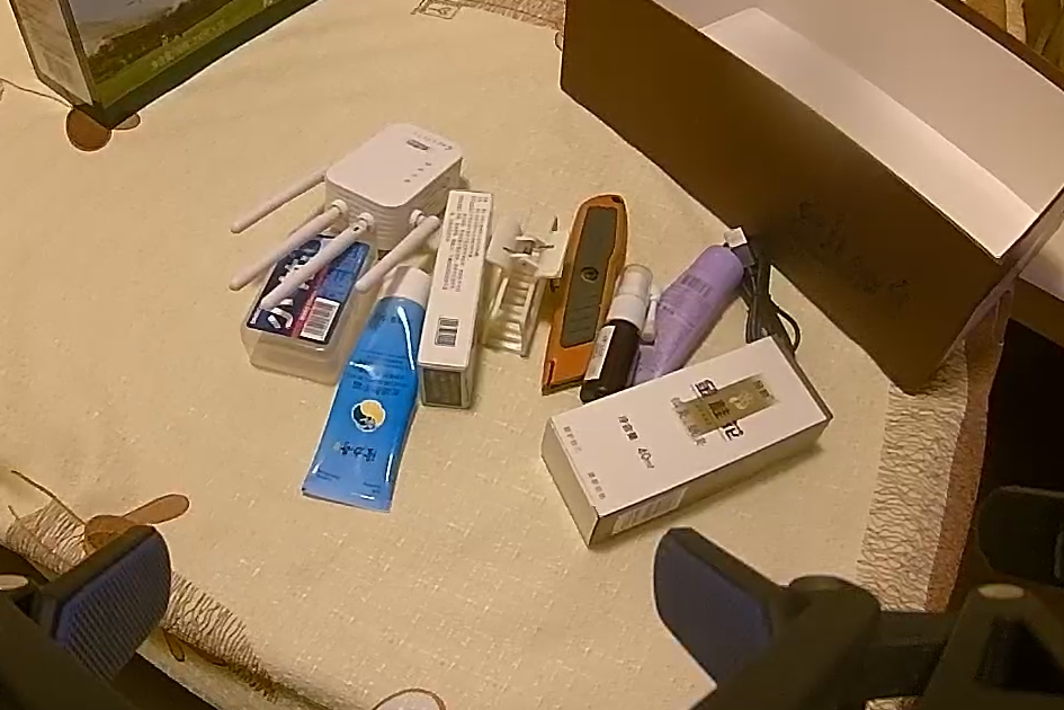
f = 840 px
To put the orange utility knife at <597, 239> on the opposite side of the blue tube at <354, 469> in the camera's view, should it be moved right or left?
Left
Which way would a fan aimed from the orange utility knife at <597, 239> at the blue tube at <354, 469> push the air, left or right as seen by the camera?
Left
